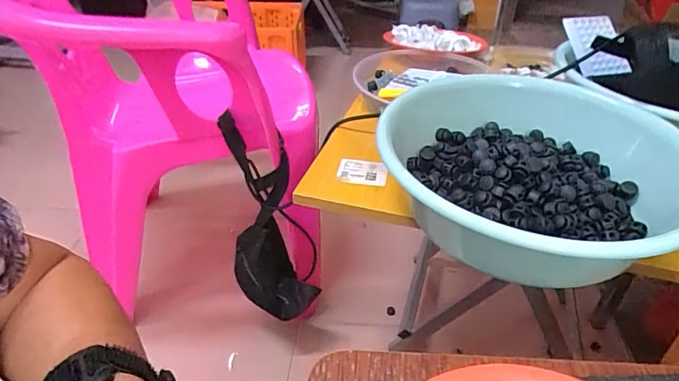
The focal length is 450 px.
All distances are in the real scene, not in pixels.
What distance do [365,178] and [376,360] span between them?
27.2 cm

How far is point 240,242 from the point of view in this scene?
0.869 metres

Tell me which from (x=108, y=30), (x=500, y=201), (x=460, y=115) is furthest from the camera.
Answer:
(x=108, y=30)

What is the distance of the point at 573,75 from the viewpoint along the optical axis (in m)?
0.573

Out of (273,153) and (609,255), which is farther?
(273,153)

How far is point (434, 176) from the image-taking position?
19.09 inches

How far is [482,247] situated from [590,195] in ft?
0.568

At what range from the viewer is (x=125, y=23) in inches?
25.17

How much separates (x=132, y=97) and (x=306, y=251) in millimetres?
516

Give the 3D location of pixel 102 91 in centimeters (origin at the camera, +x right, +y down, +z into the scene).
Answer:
(-45.9, -19.3, 89.5)

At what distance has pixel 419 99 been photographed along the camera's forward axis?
20.42 inches

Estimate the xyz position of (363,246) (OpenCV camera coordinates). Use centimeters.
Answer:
(6.4, 14.3, 114.6)

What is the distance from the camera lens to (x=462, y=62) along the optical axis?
77.9 cm

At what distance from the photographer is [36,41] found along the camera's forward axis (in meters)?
0.709

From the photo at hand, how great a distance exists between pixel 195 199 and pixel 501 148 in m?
1.033

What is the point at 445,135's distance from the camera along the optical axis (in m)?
0.537

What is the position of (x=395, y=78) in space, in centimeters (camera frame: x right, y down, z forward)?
(9.5, -18.8, 73.9)

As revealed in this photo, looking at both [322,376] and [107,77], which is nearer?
[322,376]

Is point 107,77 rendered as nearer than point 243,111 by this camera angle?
No

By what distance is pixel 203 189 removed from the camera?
1.336 m

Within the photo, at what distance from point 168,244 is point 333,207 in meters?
0.895

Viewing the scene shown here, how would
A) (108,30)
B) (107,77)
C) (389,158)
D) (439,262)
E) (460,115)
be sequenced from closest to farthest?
(389,158)
(460,115)
(108,30)
(107,77)
(439,262)

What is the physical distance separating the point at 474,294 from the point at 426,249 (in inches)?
13.57
